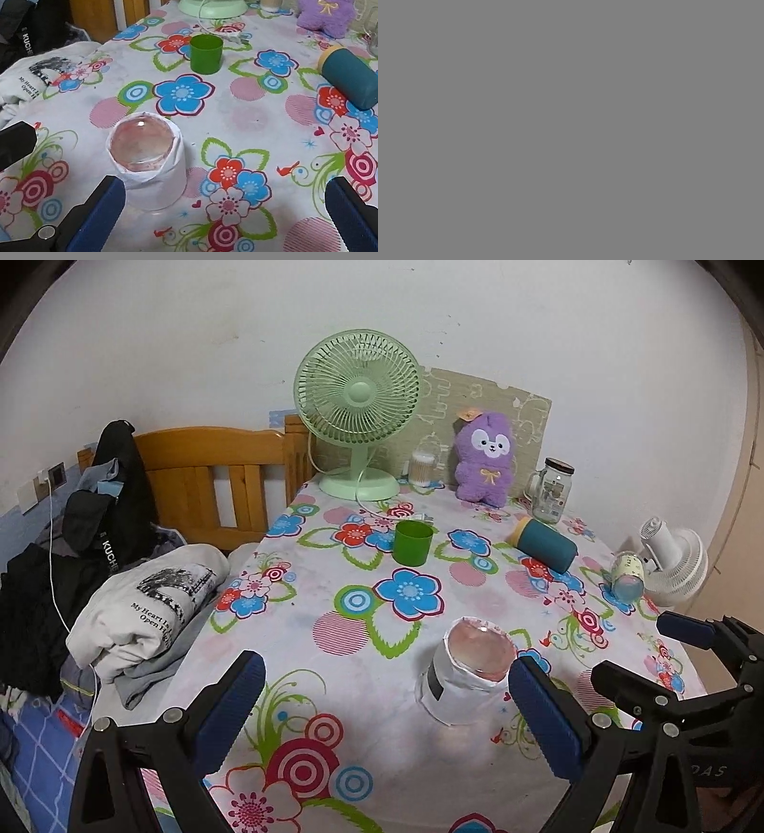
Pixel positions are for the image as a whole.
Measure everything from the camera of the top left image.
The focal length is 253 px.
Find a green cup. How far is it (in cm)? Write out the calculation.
Pixel: (206, 53)
Opposite edges: (190, 53), (222, 53)
Apparent size = 222 - 190 = 32 px
True size ≈ 4.7 cm
Distance from the camera = focal length × true size / apparent size = 253 × 4.7 / 32 = 37.2 cm
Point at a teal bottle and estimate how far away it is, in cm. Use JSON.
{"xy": [351, 77], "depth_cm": 34.0}
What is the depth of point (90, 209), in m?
0.079
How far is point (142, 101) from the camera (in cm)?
33.3
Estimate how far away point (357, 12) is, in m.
0.561
